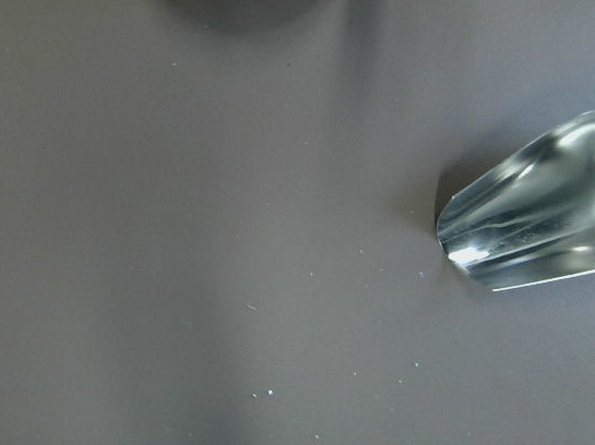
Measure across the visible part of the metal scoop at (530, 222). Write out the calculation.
True size ≈ 8.8 cm
Opposite edges: (517, 150), (542, 281)
Size in pixels = √((542 − 517)² + (281 − 150)²) = 133 px
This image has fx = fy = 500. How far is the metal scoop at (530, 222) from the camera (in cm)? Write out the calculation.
Depth = focal length × true size ÷ size in pixels = 500 × 8.8 ÷ 133 = 33.1 cm
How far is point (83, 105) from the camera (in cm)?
34.7
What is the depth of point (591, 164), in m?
0.315
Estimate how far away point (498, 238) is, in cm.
33.3
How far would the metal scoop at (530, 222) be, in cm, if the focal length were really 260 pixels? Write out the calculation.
Depth = focal length × true size ÷ size in pixels = 260 × 8.8 ÷ 133 = 17.2 cm
